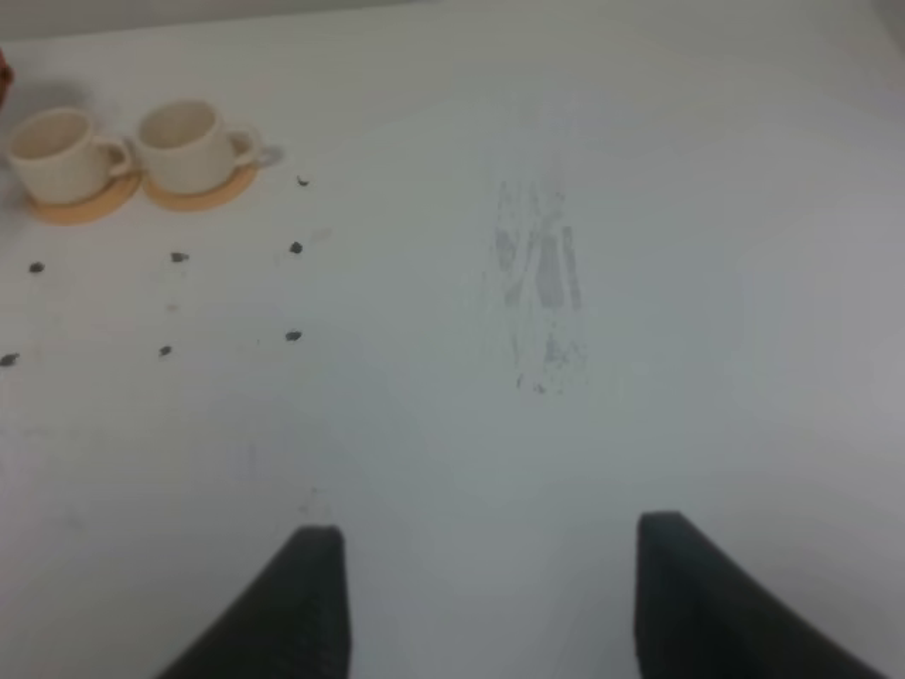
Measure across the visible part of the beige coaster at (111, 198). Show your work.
True span ≈ 6.3 cm
Opposite edges: (35, 216), (134, 192)
Span in pixels = sqrt((134 - 35)^2 + (216 - 192)^2) = 102 px
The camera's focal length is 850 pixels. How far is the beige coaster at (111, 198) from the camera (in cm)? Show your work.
Distance from the camera = focal length * true span / span in pixels = 850 * 6.3 / 102 = 52.5 cm
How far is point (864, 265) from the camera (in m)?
0.472
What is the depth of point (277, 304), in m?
0.490
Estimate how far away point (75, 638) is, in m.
0.369
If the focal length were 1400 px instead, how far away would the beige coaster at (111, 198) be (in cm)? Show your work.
Distance from the camera = focal length * true span / span in pixels = 1400 * 6.3 / 102 = 86.5 cm
